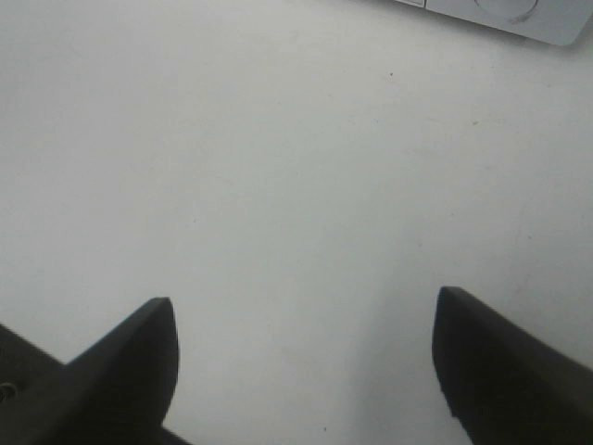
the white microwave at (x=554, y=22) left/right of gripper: right
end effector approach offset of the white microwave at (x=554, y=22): 17 cm
